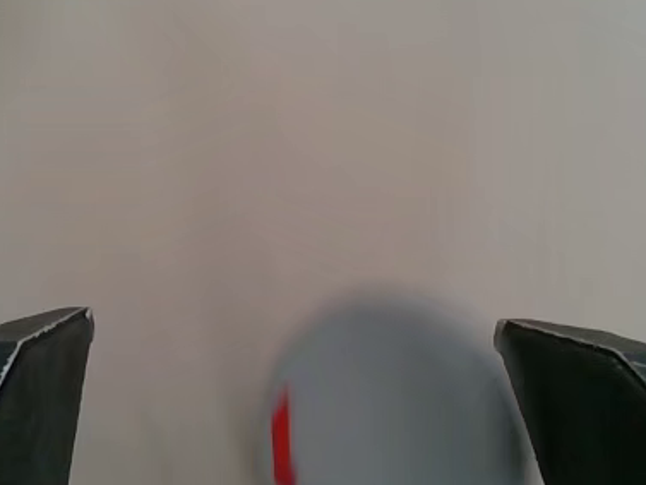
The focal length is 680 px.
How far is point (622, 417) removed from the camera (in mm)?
76

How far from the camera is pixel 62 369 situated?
8.4 cm

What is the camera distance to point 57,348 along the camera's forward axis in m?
0.082

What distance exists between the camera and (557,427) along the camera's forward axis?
0.291 feet

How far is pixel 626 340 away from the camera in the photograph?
0.082 metres

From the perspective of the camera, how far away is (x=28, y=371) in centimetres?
7.2

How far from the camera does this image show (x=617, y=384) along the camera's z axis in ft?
0.252
